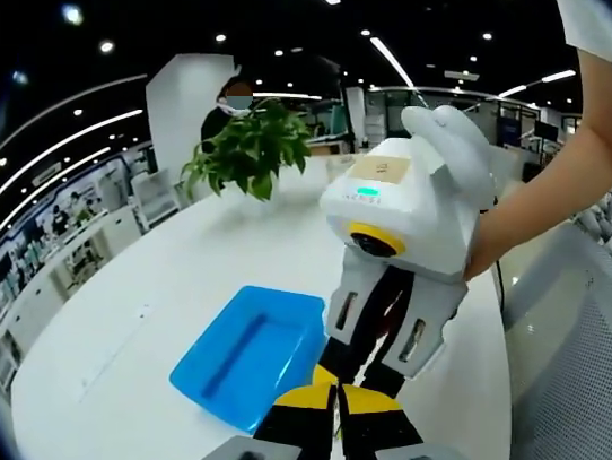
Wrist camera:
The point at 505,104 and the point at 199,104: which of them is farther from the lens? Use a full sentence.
Of the two, the point at 505,104 and the point at 199,104, the farther is the point at 505,104.

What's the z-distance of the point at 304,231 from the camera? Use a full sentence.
The distance between the lens and the point at 304,231 is 56.5 cm.

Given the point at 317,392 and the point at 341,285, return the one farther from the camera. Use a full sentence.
Comparing the point at 317,392 with the point at 341,285, the object at greater depth is the point at 341,285.

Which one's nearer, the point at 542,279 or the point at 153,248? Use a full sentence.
Between the point at 542,279 and the point at 153,248, the lens is nearest to the point at 542,279.

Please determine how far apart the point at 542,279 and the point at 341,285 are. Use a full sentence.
The real-world distance between the point at 542,279 and the point at 341,285 is approximately 27.9 cm.

